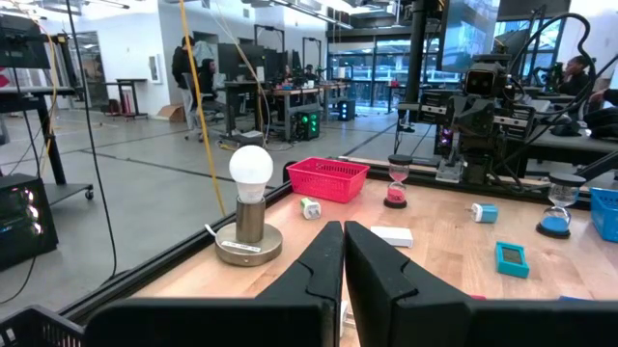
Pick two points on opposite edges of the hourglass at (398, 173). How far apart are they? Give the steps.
Real span: about 10.6 cm
Opposite edges: (395, 208), (400, 154)
Apparent span = sqrt((400 - 395)^2 + (208 - 154)^2) = 54 px
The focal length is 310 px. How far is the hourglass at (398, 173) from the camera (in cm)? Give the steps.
Distance = focal length * real span / apparent span = 310 * 10.6 / 54 = 60.9 cm
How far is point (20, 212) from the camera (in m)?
1.814
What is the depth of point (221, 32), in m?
5.138
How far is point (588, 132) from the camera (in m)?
0.973
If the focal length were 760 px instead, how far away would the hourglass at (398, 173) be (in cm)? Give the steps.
Distance = focal length * real span / apparent span = 760 * 10.6 / 54 = 149.2 cm
